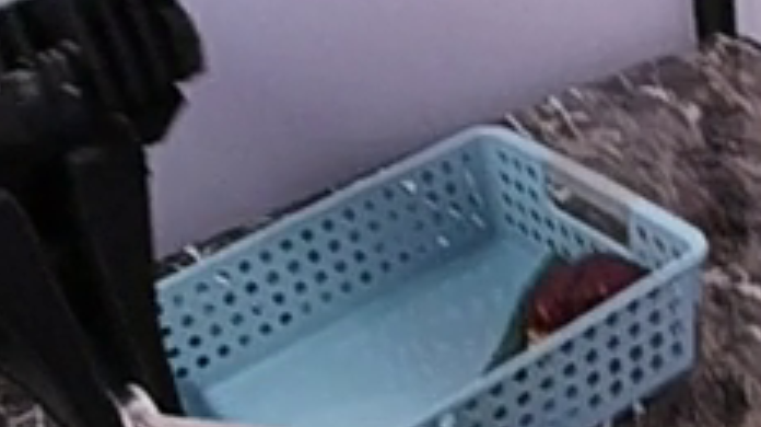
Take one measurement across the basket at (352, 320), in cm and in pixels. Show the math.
Actual span ~ 28.0 cm
Edge pixels: (213, 254), (694, 321)
Span in pixels = sqrt((694 - 213)**2 + (321 - 254)**2) = 486 px
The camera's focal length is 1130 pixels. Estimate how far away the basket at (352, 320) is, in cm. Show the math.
Depth = focal length * actual span / span in pixels = 1130 * 28.0 / 486 = 65.1 cm
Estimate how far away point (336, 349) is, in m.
0.695
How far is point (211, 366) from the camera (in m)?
0.691
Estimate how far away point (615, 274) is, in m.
0.586
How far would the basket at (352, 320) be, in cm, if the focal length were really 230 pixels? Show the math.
Depth = focal length * actual span / span in pixels = 230 * 28.0 / 486 = 13.3 cm
